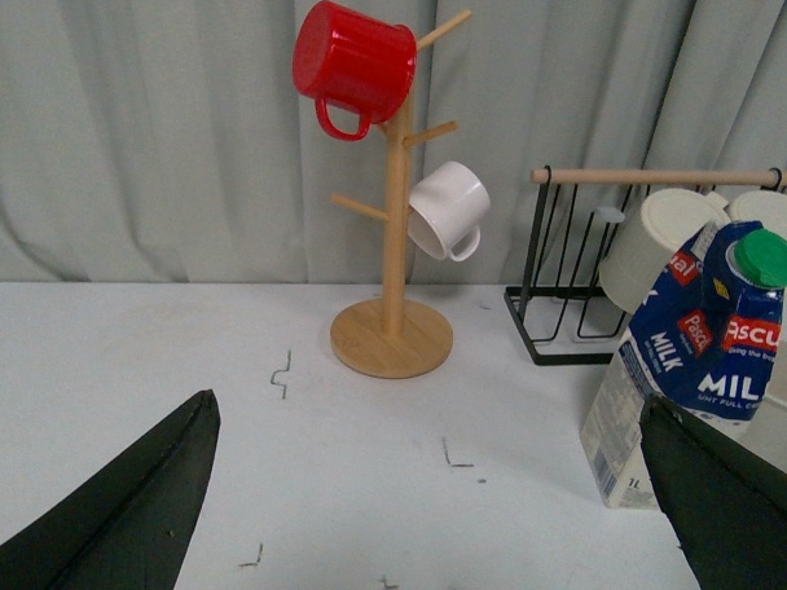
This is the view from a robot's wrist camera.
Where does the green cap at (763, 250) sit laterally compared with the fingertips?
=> right by 20.2 cm
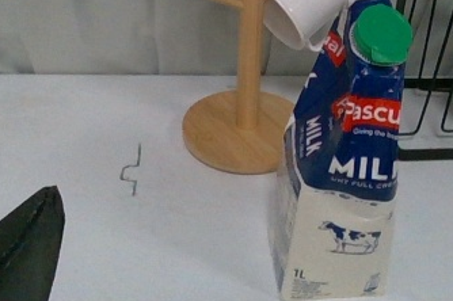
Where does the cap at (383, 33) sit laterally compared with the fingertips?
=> right by 7.4 cm
